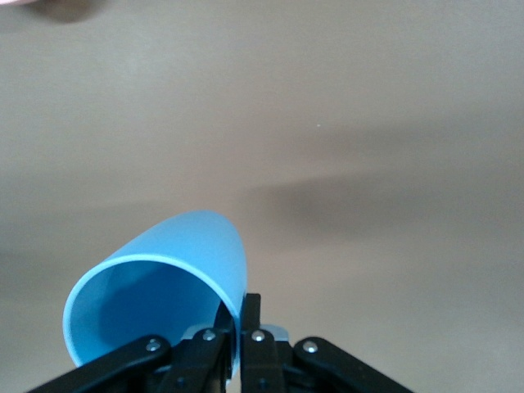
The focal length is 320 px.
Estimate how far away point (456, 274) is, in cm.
42.1
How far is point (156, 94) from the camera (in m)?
0.347
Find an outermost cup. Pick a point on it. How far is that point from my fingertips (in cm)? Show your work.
Where the fingertips would meet: at (243, 313), depth ≈ 16.4 cm
Outermost cup: at (162, 286), depth ≈ 20.7 cm
Forward = object depth − fingertip depth = 20.7 − 16.4 = 4.3 cm
Right of the fingertips ≈ -5.6 cm
Down from the fingertips ≈ -0.2 cm
Straight-line distance = √(forward² + right² + down²) = √(4.3² + (-5.6)² + (-0.2)²) = 7.1 cm
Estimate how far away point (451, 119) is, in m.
0.354
